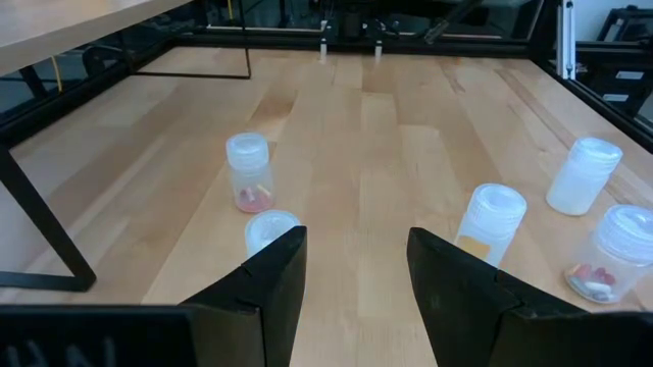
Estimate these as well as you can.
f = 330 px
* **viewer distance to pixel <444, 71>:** 0.59 metres
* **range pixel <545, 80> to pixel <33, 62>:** 0.67 metres
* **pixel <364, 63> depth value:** 0.61 metres
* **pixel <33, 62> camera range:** 0.18 metres
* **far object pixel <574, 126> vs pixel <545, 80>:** Pixel <545, 80>
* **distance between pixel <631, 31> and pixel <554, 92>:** 3.36 metres
